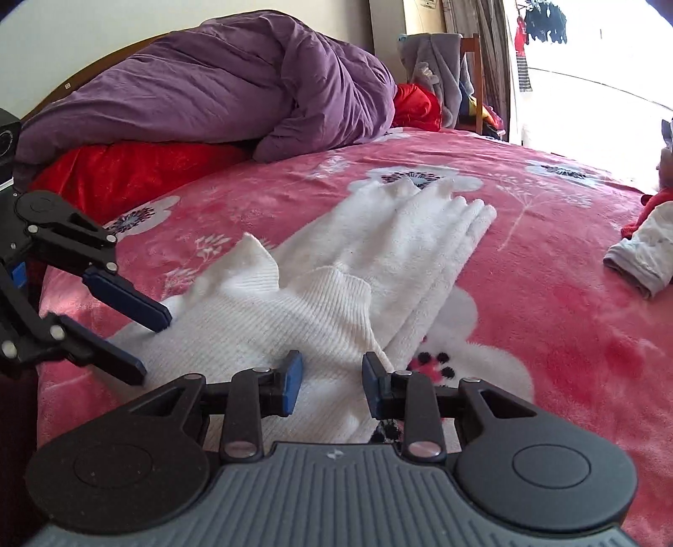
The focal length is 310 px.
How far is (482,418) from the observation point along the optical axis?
0.206ft

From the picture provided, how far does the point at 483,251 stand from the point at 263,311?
24.5 cm

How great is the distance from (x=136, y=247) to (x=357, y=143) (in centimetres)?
60.1

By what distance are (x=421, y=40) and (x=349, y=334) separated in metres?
1.485

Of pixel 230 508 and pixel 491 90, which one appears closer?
pixel 230 508

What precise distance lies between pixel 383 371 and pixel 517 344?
0.473 feet

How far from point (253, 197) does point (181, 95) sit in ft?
1.222

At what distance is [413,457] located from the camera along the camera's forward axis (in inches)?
2.16

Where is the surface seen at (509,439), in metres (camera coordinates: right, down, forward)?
(0.038, 0.033, 0.053)

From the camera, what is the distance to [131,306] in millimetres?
152

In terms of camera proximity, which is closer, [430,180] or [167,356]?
[167,356]

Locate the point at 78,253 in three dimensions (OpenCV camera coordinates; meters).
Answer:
(-0.145, -0.018, 0.135)

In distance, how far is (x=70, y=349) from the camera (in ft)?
0.333

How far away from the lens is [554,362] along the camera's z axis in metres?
0.176

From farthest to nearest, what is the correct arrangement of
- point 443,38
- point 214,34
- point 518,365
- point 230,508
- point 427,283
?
point 443,38
point 214,34
point 427,283
point 518,365
point 230,508

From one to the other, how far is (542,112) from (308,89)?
2.974 m

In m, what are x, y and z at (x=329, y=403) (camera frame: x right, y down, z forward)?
(-0.002, 0.052, 0.132)

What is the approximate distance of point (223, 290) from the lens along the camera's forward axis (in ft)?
0.544

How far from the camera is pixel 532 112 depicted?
2.293 meters

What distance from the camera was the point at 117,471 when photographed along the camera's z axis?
0.132ft

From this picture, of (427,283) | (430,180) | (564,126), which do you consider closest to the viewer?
(427,283)

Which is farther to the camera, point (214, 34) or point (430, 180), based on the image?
point (214, 34)

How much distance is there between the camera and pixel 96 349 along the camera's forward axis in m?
0.112
